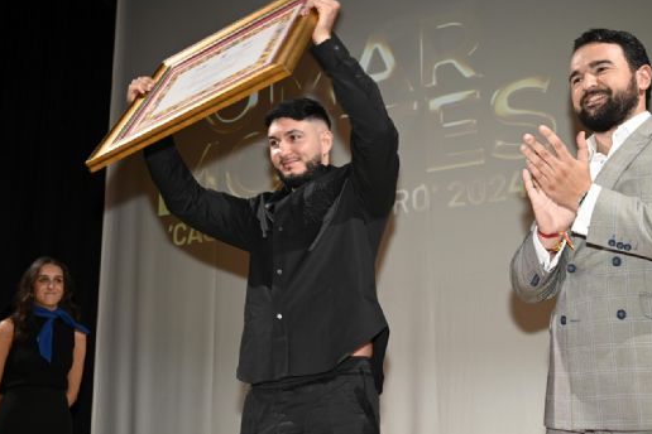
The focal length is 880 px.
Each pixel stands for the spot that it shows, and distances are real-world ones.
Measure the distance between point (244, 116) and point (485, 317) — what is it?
1.71 m

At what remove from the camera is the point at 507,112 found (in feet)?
11.8

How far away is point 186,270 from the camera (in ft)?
15.3

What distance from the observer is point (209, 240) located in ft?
15.0

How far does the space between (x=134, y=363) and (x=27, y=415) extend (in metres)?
0.65

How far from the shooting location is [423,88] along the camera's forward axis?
386cm

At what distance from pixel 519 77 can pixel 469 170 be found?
438mm

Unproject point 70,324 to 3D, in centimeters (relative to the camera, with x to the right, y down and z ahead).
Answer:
(-135, 57, 469)

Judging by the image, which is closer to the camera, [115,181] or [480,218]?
[480,218]

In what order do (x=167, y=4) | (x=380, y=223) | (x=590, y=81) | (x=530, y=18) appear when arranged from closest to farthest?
(x=590, y=81) < (x=380, y=223) < (x=530, y=18) < (x=167, y=4)

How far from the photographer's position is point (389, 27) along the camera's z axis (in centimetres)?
403

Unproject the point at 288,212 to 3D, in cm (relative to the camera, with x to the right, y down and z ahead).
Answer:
(-11, -1, 260)

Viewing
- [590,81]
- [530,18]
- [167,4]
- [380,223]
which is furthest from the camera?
[167,4]

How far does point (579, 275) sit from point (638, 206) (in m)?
0.24

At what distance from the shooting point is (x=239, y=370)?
2.42 m

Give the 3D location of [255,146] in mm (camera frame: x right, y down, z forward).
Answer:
(-354, -354, 4436)

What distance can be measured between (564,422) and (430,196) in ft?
6.33

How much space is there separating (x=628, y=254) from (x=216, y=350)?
288cm

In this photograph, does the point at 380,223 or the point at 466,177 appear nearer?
the point at 380,223

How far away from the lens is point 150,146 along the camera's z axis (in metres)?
2.90

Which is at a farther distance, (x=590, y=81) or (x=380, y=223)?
(x=380, y=223)

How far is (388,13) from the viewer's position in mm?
4039

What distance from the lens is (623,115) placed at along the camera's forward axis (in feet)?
6.93
